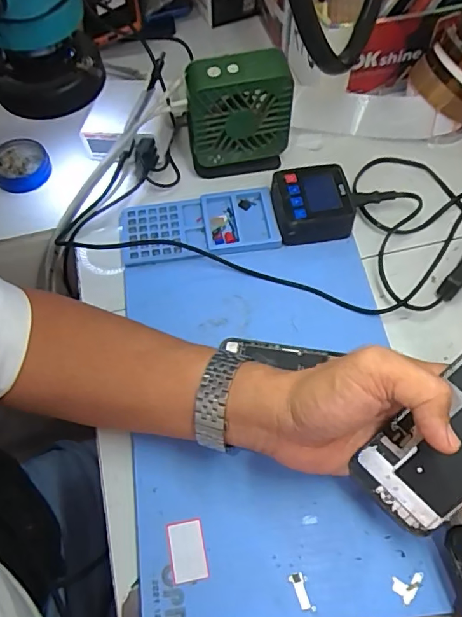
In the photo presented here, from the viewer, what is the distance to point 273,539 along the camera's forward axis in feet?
1.106

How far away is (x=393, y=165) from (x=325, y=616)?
1.394ft

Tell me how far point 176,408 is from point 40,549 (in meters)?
0.242

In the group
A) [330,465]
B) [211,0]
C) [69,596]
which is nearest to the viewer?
[330,465]

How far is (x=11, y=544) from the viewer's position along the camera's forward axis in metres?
0.417

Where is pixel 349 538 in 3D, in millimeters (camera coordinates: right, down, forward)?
(83, 161, 336)

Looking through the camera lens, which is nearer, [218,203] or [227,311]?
[227,311]

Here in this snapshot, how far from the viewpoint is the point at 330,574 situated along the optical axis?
324mm

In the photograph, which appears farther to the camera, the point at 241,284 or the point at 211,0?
the point at 211,0

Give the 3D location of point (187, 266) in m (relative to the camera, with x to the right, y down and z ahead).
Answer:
(-0.041, -0.039, 0.454)

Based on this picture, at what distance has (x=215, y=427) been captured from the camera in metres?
0.308

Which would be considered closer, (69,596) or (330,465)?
(330,465)

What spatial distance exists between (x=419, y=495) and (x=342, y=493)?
0.066 meters

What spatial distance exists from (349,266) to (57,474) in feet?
1.296

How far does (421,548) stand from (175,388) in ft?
0.668

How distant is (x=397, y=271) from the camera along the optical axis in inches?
18.22

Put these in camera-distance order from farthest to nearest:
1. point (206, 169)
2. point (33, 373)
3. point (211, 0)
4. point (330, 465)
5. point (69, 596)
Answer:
point (211, 0), point (206, 169), point (69, 596), point (33, 373), point (330, 465)

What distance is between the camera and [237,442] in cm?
31.4

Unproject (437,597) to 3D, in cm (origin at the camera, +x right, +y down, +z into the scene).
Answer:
(13.7, 19.2, 31.8)

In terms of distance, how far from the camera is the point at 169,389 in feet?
1.034

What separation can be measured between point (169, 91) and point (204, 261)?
15.5cm

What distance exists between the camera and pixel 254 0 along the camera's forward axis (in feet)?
2.132

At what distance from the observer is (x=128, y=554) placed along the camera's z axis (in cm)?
33.9
